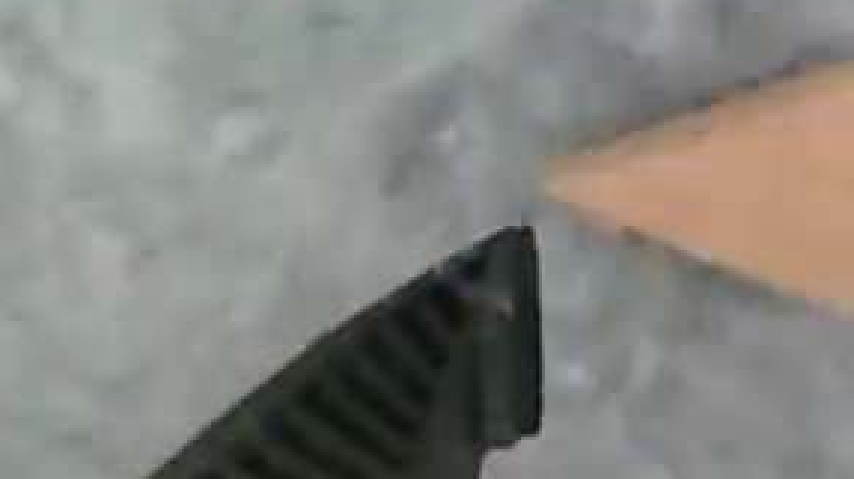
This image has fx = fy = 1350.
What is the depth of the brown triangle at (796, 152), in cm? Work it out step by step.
Physical size ≈ 2.2 cm
Edges: (751, 279), (827, 69)
Apparent size = √((827 - 751)² + (279 - 69)²) = 223 px
Depth = focal length × physical size / apparent size = 1350 × 2.2 / 223 = 13.3 cm
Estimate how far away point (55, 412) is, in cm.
14.6
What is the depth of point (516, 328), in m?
0.12
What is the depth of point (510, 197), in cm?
13.6
